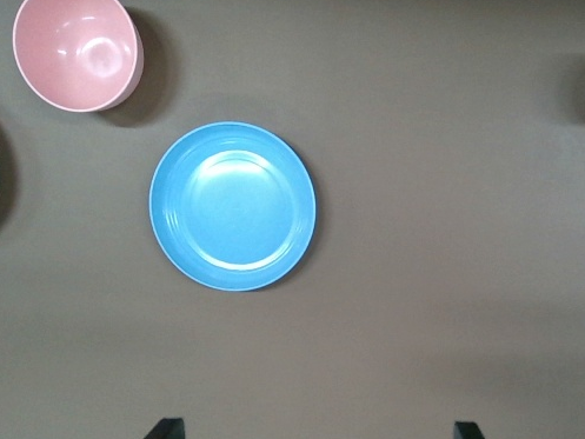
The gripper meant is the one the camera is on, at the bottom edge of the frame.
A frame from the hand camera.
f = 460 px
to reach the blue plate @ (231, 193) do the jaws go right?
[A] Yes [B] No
B
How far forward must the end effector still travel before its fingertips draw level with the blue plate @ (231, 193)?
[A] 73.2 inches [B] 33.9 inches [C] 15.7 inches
C
